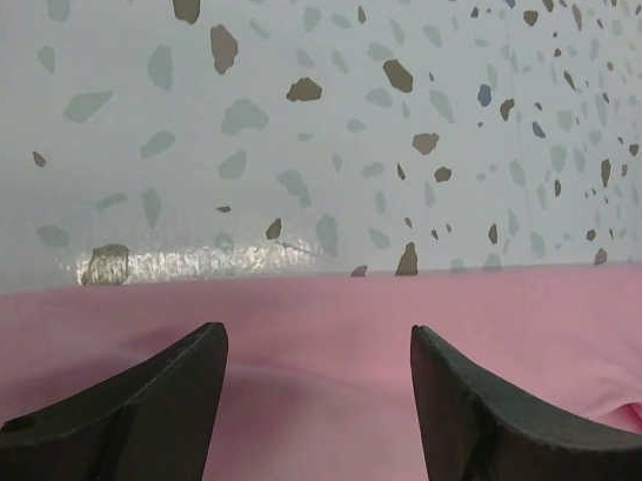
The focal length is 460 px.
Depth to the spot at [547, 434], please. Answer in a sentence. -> It's about 63 mm away.
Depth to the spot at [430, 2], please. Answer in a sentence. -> It's about 267 mm away.
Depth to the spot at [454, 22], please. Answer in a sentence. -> It's about 276 mm away.
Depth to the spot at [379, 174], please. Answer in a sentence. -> It's about 233 mm away.
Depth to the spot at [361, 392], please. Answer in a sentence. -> It's about 182 mm away.
